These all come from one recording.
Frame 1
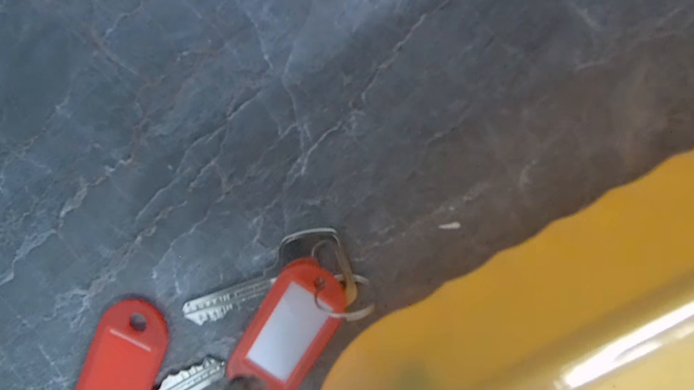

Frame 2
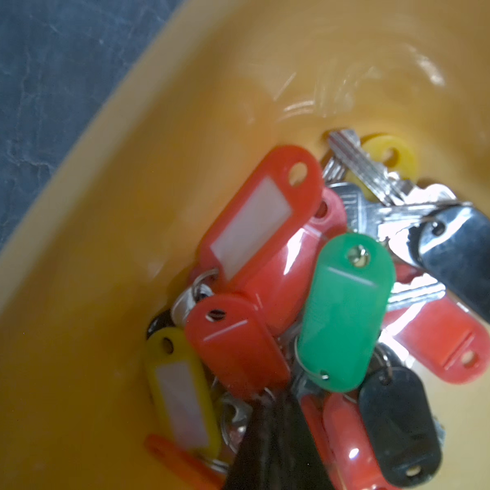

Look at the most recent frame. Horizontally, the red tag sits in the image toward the right.
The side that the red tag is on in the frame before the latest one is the left.
